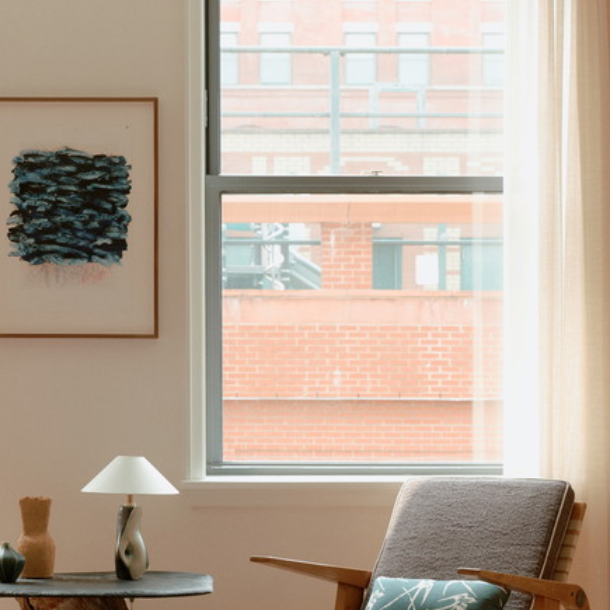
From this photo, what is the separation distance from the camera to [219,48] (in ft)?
17.4

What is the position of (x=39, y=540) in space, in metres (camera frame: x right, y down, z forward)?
(-0.82, 0.73, 4.57)

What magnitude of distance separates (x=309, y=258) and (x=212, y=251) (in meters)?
0.35

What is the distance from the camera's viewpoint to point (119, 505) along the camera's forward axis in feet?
16.5

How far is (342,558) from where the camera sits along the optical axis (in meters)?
5.10

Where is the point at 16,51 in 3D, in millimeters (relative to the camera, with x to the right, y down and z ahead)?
(-992, -871, 5130)

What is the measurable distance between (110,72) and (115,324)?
87 centimetres

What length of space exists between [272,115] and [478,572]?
194 cm

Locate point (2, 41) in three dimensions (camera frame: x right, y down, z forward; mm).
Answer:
(-1039, -904, 5124)

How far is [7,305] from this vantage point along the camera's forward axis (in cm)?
508

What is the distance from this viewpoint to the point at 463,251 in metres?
5.35

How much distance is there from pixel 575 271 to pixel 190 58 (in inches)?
58.4

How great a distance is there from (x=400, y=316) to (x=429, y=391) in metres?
0.29

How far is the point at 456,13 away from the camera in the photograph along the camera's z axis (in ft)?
17.7

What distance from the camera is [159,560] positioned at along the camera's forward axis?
16.6 feet

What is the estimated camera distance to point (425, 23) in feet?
17.7

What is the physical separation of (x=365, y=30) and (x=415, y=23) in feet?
0.59

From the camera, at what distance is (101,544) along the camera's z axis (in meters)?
5.03
